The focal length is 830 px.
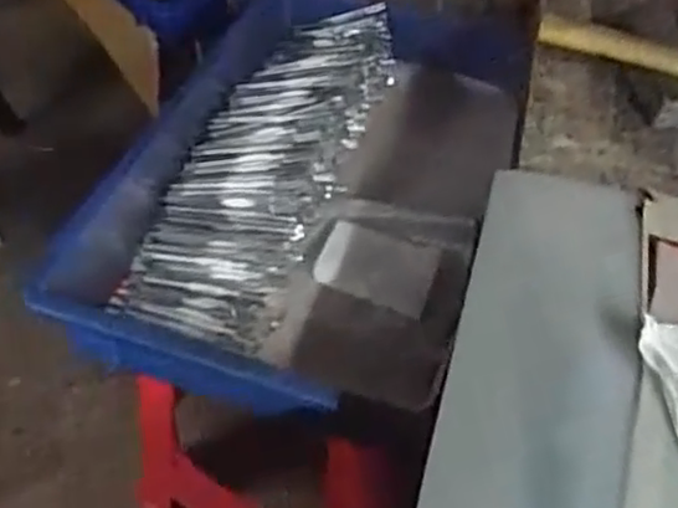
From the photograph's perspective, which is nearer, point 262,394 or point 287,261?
point 262,394

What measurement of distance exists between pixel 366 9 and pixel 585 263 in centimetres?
41.9

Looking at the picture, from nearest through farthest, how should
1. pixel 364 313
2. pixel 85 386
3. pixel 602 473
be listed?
pixel 602 473, pixel 364 313, pixel 85 386

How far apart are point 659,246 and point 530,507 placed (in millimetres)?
181

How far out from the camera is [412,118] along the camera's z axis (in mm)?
798

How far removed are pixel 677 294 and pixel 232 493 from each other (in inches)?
26.75

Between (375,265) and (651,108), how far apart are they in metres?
0.227

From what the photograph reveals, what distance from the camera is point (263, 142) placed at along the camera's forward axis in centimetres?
67.7

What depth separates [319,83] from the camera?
28.27 inches

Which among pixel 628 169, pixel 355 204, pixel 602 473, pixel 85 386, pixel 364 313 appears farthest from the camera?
pixel 85 386

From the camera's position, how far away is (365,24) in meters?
0.772

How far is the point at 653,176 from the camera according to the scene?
50.3 cm

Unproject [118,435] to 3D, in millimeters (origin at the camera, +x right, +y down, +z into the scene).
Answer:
(-273, 226, 1054)

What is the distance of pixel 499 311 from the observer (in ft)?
1.432

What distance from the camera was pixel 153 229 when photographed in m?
0.650

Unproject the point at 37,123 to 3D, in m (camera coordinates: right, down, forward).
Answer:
(-0.535, -0.233, 1.521)

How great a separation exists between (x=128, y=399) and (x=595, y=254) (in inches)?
30.67

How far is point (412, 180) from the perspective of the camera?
0.705m

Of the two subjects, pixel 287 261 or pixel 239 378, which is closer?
pixel 239 378

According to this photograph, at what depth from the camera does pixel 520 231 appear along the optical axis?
1.558ft

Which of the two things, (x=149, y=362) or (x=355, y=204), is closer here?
(x=149, y=362)

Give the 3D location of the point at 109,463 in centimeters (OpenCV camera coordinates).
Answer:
(-27.7, 25.5, 103.1)

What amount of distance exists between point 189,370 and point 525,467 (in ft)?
0.825
